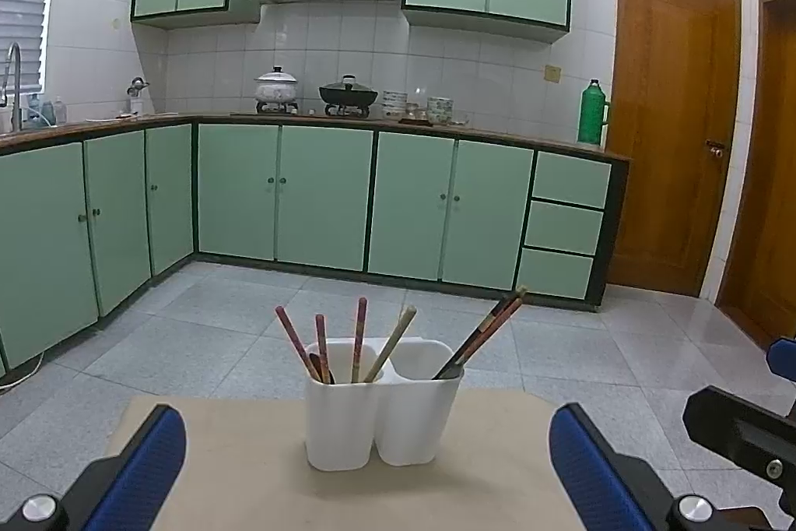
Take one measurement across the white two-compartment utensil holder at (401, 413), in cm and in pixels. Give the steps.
Real size ≈ 14.4 cm
Opposite edges: (306, 405), (453, 402)
Size in pixels = √((453 - 306)² + (405 - 402)²) = 147 px
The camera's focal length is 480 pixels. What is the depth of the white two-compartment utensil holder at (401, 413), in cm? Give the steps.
Distance = focal length · real size / size in pixels = 480 · 14.4 / 147 = 47.0 cm
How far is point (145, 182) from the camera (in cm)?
190.4
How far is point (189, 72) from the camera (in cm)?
269.0
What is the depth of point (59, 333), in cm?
146.0
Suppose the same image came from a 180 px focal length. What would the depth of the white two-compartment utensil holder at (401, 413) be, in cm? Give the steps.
Distance = focal length · real size / size in pixels = 180 · 14.4 / 147 = 17.6 cm
